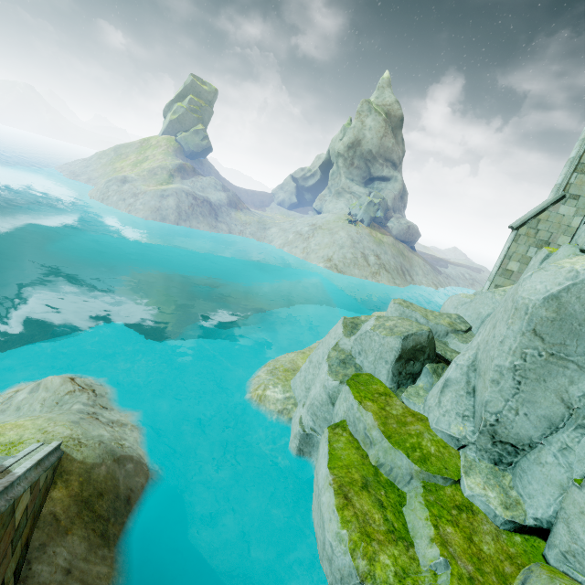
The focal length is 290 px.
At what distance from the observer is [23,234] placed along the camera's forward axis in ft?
113

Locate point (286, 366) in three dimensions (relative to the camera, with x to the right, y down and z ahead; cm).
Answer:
(-27, 343, 1348)

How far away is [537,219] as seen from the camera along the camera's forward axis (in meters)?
13.1

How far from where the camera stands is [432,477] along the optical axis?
6.18m

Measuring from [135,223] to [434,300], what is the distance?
41568mm

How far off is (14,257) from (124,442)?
116ft

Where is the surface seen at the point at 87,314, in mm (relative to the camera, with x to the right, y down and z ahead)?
(-19216, 2097, 27391)

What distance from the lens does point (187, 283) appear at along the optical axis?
108ft

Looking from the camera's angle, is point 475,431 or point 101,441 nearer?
point 475,431

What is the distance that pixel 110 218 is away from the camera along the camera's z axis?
3781cm

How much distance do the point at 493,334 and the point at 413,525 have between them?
429cm

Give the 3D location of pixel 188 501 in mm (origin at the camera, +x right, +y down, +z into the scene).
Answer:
(-2807, 5651, 7914)

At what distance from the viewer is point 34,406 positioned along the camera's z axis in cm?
812

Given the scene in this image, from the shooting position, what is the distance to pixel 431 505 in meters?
5.76

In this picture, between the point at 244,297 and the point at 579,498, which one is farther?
the point at 244,297

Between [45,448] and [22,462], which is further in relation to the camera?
[45,448]

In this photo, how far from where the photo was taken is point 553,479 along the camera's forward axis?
5520 mm

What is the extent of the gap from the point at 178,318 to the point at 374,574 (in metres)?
27.1

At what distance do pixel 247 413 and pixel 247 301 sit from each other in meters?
23.0

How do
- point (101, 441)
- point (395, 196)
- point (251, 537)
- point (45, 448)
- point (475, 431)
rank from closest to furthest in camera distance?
point (45, 448)
point (475, 431)
point (101, 441)
point (251, 537)
point (395, 196)

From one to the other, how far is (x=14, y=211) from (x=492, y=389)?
184 ft

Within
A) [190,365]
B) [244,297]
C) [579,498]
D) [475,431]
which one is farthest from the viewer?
[244,297]

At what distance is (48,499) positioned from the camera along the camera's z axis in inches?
215
